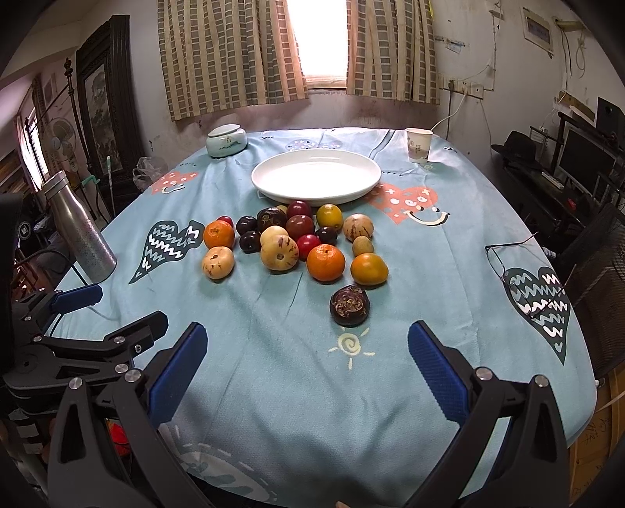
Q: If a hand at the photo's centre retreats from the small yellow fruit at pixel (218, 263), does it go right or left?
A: right
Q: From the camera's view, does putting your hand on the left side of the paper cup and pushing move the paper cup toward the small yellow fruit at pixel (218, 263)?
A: no
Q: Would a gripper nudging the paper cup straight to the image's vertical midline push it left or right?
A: left
